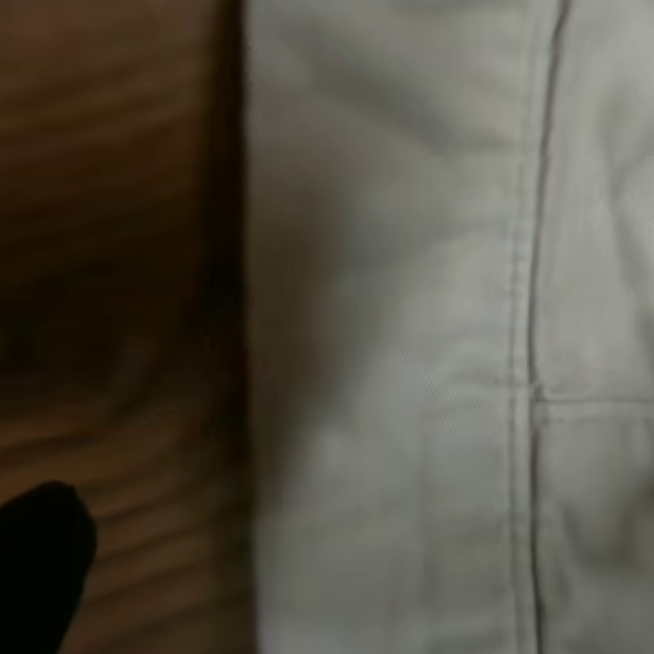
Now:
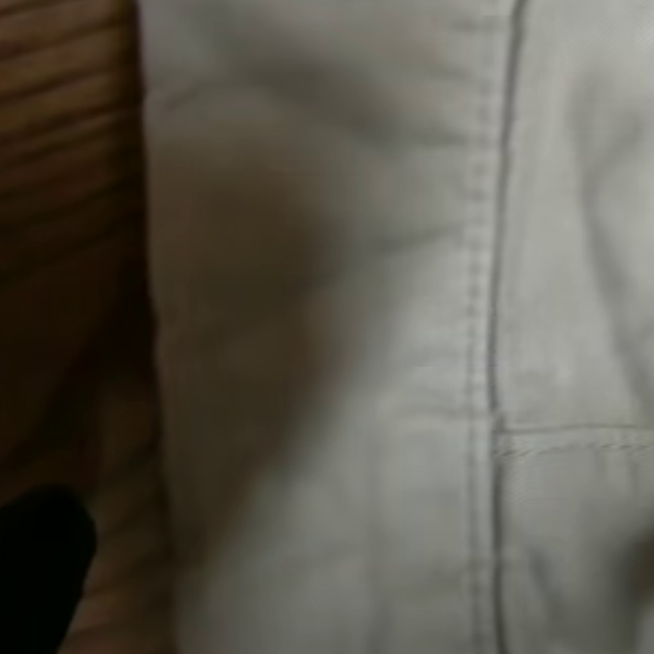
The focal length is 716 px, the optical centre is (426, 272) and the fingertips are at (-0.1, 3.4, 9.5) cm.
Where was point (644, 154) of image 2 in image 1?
out of view
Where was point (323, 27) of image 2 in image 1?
[392, 52]
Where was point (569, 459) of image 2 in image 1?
[597, 428]
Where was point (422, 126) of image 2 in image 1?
[473, 133]
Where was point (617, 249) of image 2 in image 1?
[641, 241]
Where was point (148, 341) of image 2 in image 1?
[231, 318]
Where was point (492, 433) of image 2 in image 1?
[531, 402]
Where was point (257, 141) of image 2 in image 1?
[331, 151]
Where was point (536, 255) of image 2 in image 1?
[569, 245]
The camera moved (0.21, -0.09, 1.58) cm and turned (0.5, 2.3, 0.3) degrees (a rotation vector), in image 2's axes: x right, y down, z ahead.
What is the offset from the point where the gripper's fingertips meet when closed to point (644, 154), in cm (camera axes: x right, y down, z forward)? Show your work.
Same point in image 1: out of view, so can't triangulate
Depth ≈ 9.9 cm
Right of the camera = (x - centre x) * depth / focal length = (644 - 426) * 9.9 / 716 = 3.0 cm
Down from the camera = (y - centre y) * depth / focal length = (154 - 272) * 9.9 / 716 = -1.6 cm
Offset = (right, down, depth) - fingertips = (3.0, -1.6, 9.9) - (-0.1, 3.4, 9.5) = (3.1, -5.0, 0.4) cm
If I closed now, would that point be between the fingertips? no
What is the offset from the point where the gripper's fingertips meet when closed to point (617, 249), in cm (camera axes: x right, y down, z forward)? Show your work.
Same point in image 1: (641, 241)
Lens distortion: small
Corrected for the turn = (641, 241) rotated by (-0.5, -2.3, -0.3) degrees = (610, 247)
Disparity in x = 610 - 617 = -7 px, too small to triangulate
Depth ≈ 10.0 cm
Right of the camera = (x - centre x) * depth / focal length = (617 - 426) * 10.0 / 716 = 2.7 cm
Down from the camera = (y - centre y) * depth / focal length = (249 - 272) * 10.0 / 716 = -0.3 cm
Offset = (right, down, depth) - fingertips = (2.7, -0.3, 10.0) - (-0.1, 3.4, 9.5) = (2.8, -3.7, 0.5) cm
If I closed now, would that point be between the fingertips? no
